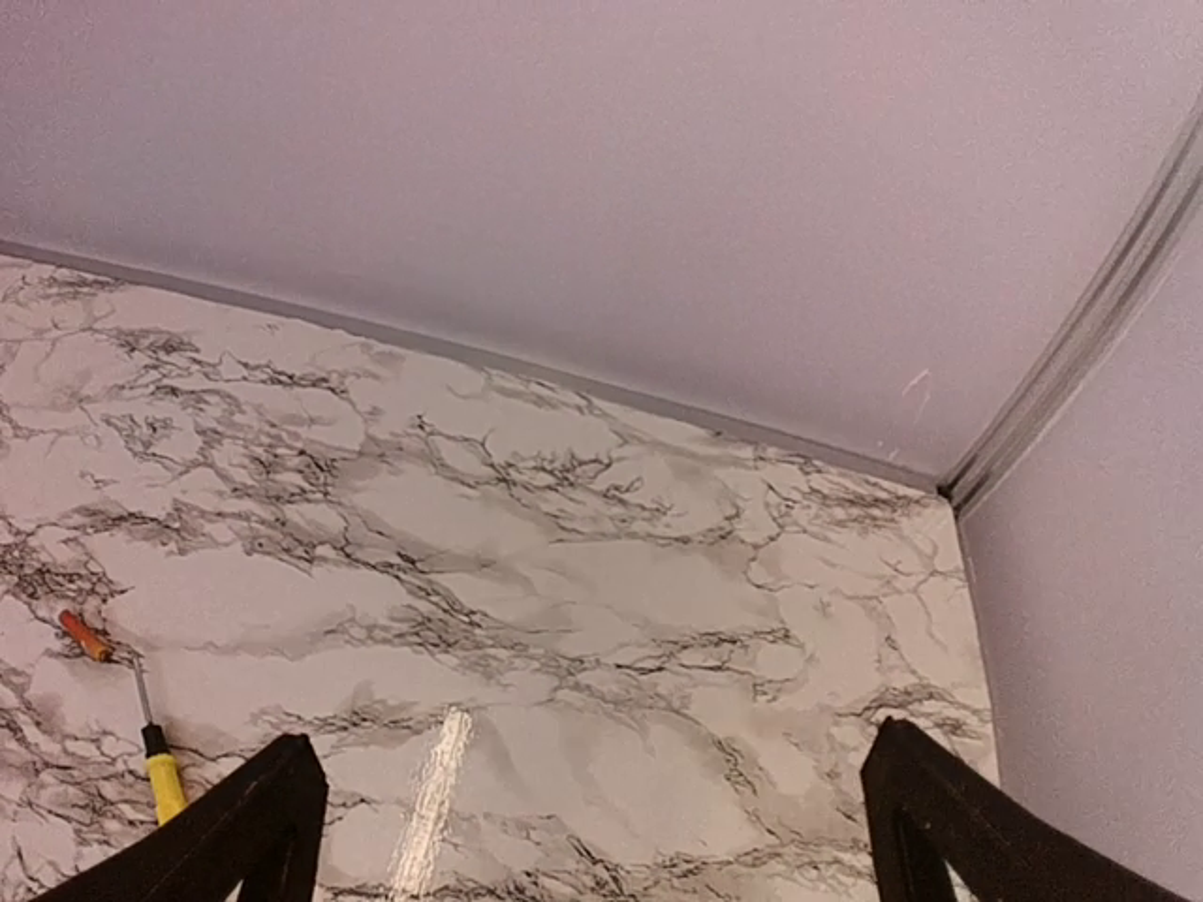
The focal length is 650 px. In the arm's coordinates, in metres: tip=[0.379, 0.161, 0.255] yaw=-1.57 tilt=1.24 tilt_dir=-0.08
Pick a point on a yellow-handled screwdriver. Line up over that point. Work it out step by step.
Yellow-handled screwdriver: pixel (160, 762)
Spot straight below the gripper: (484, 892)
Gap right in the image: about -0.172 m
Gap up in the image: about 0.034 m
Image right, in the arm's axes = (cos(yaw), sin(yaw)) = (cos(-1.57), sin(-1.57)) = (0.001, -1.000)
Image up, in the arm's axes = (-sin(yaw), cos(yaw)) = (1.000, 0.001)
Move = gap right * image right + gap up * image up = -0.172 * (0.001, -1.000) + 0.034 * (1.000, 0.001) = (0.034, 0.172) m
New position = tip + move = (0.379, 0.161) + (0.034, 0.172) = (0.413, 0.333) m
Length of the move = sqrt(0.034^2 + 0.172^2) = 0.175 m
Lined up to begin with (within 0.02 m)? 0.175 >= 0.02, so no
